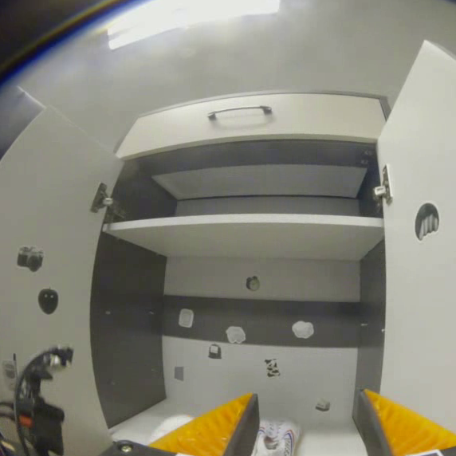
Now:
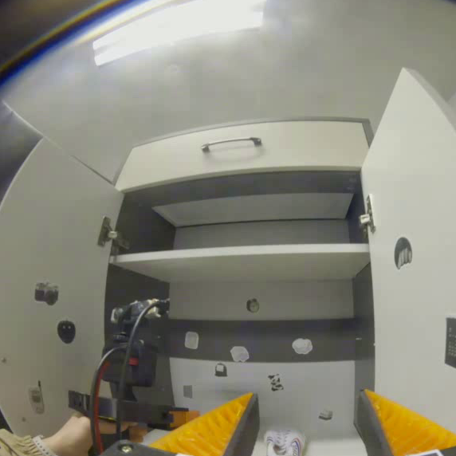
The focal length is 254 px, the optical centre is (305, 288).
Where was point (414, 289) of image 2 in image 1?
[441, 261]
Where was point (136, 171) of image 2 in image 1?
[139, 139]
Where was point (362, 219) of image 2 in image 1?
[376, 191]
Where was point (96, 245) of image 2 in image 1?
[88, 211]
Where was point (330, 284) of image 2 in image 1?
[336, 264]
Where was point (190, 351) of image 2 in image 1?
[183, 329]
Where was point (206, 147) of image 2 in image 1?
[212, 115]
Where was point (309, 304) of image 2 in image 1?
[313, 286]
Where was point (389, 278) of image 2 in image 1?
[408, 254]
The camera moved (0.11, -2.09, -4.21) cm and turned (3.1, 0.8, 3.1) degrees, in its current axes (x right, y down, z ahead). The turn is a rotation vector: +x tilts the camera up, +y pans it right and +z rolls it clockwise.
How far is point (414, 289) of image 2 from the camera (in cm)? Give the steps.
Match in image 1: (441, 261)
Lens distortion: too large to triangulate
Estimated depth ~ 22.7 cm
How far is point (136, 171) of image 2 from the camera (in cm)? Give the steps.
Match in image 1: (139, 139)
Lens distortion: too large to triangulate
Estimated depth ~ 39.0 cm
